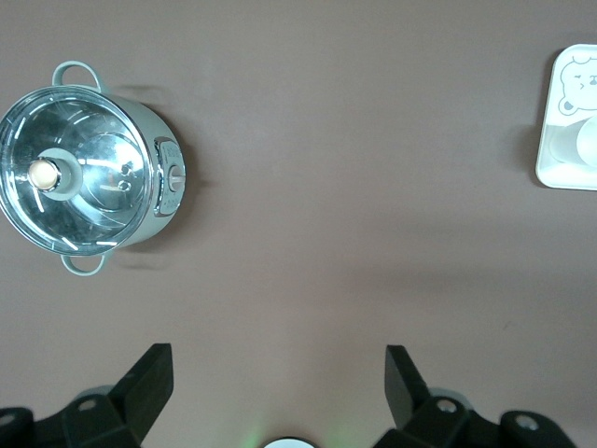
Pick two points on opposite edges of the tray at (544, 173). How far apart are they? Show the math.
True size ≈ 21.8 cm
Edge pixels: (566, 49), (566, 189)
Apparent size = 189 - 49 = 140 px
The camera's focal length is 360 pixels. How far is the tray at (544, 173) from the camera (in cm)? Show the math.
Depth = focal length * true size / apparent size = 360 * 21.8 / 140 = 56.1 cm
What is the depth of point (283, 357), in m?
0.679
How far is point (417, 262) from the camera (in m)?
0.635
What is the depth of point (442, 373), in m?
0.663
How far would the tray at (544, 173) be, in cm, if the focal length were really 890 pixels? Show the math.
Depth = focal length * true size / apparent size = 890 * 21.8 / 140 = 138.6 cm
